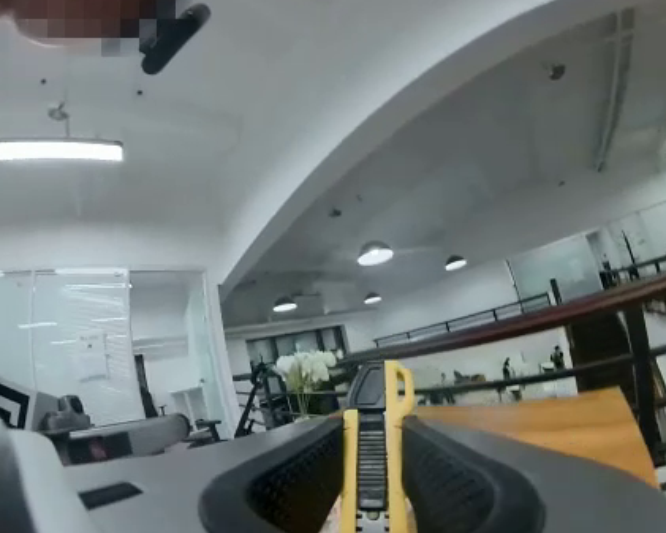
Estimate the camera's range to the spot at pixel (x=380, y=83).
About 1.16 m.
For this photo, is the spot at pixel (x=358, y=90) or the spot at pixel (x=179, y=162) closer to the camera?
The spot at pixel (x=358, y=90).
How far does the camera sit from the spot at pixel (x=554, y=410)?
About 0.36 m.
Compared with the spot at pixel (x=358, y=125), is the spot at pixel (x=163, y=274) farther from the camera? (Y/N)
Y.
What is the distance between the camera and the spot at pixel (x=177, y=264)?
About 2.76 m.
